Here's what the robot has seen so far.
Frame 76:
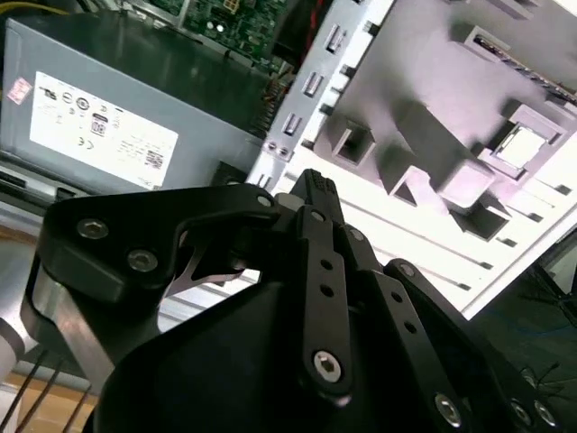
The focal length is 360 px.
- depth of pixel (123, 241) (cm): 7.6
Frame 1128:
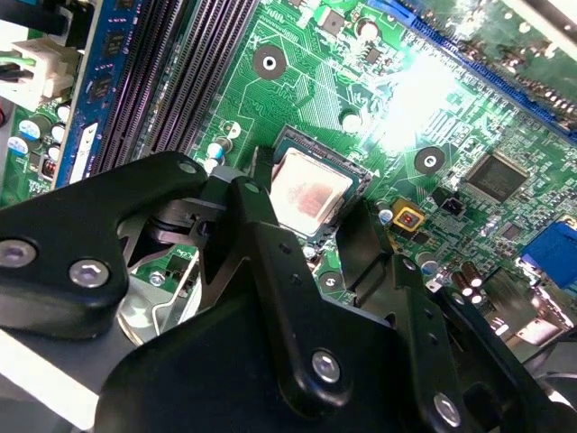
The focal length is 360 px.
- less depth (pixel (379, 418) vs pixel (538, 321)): pixel (379, 418)
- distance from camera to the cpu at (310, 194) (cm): 14.9
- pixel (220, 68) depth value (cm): 13.0
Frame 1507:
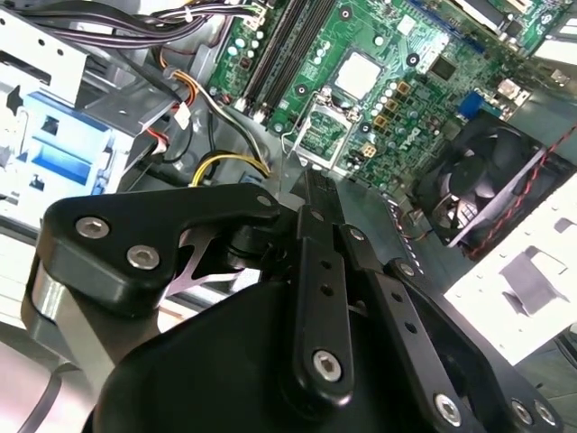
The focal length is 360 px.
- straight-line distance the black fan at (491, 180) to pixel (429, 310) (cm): 19.5
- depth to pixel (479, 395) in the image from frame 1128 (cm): 9.6
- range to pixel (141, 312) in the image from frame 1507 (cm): 7.3
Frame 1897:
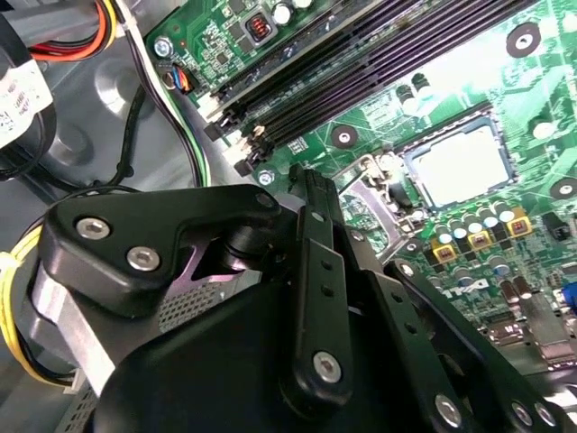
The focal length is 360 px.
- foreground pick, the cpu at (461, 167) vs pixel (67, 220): pixel (67, 220)
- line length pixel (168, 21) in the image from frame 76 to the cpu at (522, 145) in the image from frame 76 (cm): 34.0
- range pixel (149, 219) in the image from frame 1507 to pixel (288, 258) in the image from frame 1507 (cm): 4.0
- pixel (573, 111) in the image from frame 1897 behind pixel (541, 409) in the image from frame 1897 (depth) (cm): 6.3
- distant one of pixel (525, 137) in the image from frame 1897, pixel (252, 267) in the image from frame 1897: pixel (525, 137) in the image from frame 1897
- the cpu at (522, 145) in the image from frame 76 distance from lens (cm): 33.8
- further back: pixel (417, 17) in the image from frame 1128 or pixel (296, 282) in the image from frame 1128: pixel (417, 17) in the image from frame 1128
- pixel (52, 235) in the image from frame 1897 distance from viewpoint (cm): 6.9
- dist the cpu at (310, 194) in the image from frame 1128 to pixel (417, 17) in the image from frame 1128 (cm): 7.3
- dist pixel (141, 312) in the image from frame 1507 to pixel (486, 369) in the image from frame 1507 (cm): 8.3
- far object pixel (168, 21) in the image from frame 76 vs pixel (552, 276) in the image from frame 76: pixel (552, 276) in the image from frame 76
